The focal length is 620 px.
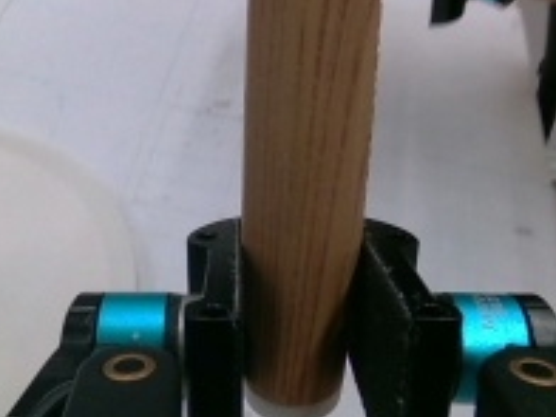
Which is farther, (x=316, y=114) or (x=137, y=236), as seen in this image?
(x=137, y=236)

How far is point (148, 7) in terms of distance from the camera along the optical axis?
0.440 meters

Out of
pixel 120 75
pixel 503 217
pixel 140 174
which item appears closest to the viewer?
pixel 140 174

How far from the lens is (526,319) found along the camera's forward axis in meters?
0.073

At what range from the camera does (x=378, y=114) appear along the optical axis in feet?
1.328

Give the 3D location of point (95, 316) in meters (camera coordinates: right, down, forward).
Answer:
(-0.022, 0.013, 0.073)

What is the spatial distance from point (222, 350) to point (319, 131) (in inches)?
1.20

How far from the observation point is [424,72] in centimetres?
44.1

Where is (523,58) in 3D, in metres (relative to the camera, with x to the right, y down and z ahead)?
(0.179, -0.110, 0.471)

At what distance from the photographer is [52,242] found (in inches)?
11.42

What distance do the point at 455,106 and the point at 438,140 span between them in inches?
1.55

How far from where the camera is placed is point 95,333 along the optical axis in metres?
0.072

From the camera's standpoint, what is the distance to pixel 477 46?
0.471m

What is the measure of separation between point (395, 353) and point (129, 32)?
1.286 feet

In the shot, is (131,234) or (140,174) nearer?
(131,234)

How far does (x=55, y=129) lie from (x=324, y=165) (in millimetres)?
308

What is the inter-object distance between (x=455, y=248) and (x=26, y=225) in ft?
0.742

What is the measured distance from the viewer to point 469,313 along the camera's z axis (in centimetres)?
7.3

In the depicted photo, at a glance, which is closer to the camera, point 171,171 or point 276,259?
point 276,259

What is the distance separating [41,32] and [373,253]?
386mm

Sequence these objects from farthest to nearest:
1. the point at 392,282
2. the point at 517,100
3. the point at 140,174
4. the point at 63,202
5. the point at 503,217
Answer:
the point at 517,100
the point at 503,217
the point at 140,174
the point at 63,202
the point at 392,282

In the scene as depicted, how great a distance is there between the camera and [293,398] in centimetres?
8.6

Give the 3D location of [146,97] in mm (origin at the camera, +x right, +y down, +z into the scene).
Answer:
(-82, -68, 381)
